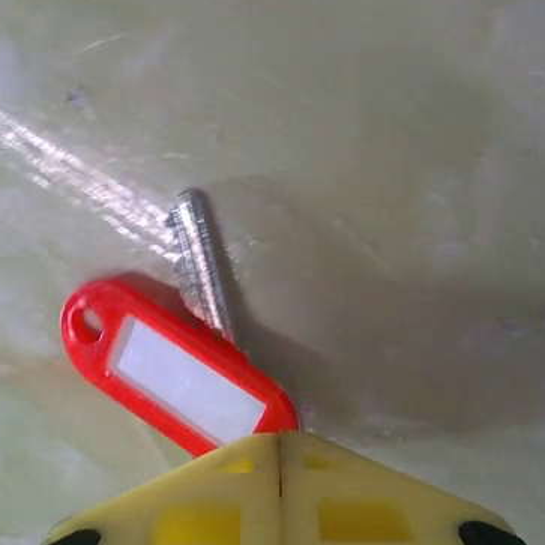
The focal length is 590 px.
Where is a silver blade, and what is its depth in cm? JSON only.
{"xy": [203, 260], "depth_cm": 10.3}
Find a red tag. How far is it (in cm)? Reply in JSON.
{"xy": [177, 379], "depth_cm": 10.5}
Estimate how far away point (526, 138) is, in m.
0.089
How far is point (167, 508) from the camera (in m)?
0.071
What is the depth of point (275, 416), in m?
0.101
